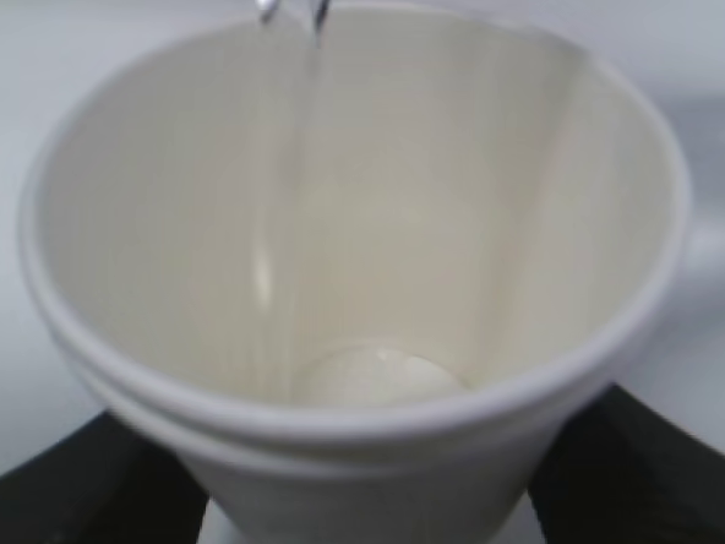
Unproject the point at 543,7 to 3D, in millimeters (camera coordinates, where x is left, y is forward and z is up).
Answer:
(-96, 313, 140)

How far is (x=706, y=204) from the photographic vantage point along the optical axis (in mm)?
206

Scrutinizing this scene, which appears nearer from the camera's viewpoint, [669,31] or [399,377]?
[399,377]

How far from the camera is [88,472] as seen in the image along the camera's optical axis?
7.4cm

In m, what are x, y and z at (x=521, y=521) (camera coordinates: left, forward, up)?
(-0.033, 0.130, -0.052)

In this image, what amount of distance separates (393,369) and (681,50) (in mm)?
238

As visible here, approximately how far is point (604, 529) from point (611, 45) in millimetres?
260

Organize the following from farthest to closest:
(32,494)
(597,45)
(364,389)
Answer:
(597,45)
(364,389)
(32,494)

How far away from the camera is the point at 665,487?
0.071m

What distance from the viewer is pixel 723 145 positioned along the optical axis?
23.0 cm

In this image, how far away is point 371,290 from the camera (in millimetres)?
143

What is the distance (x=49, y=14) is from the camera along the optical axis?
0.293 m

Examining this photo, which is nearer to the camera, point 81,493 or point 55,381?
point 81,493

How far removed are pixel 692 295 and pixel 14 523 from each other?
6.90 inches

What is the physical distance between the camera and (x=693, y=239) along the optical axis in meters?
0.194

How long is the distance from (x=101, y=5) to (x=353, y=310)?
24.6 centimetres

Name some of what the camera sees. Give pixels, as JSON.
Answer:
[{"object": "cup", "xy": [348, 277]}]

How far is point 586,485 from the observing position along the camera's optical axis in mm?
90
